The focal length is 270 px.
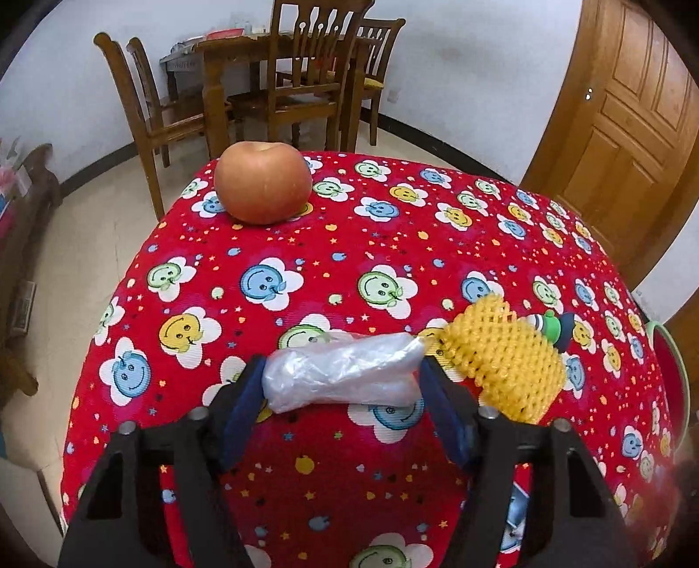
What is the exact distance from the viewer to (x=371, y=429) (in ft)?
0.377

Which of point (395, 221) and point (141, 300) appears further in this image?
point (395, 221)

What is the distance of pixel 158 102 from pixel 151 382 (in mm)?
1705

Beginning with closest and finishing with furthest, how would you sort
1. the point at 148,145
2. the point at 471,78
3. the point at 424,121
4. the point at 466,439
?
the point at 466,439 → the point at 148,145 → the point at 471,78 → the point at 424,121

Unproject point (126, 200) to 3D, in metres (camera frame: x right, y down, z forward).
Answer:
(-1.267, -0.485, 1.102)

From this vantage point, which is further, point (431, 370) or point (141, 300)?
point (141, 300)

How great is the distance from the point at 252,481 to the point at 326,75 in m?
1.197

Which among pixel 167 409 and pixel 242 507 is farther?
pixel 167 409

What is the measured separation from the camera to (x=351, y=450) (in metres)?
0.107

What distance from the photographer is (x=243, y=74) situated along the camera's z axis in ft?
5.024

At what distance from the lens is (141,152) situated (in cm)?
74.5

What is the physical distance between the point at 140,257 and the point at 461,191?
1.026 feet

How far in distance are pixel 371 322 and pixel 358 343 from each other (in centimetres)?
4.2

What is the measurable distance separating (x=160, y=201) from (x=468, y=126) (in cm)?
177.2

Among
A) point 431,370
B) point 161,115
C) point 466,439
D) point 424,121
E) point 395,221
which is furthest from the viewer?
point 424,121

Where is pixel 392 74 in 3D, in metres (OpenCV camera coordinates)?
(0.321, -1.557, 1.548)

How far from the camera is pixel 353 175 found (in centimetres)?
26.0

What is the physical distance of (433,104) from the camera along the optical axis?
1480mm

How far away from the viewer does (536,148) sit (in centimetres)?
112.5

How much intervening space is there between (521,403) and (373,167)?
0.258 m

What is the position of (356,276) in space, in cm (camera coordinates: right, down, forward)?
(0.4, -0.5, 17.4)

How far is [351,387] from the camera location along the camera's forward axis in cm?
10.7

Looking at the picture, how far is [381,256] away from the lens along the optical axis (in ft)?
0.617
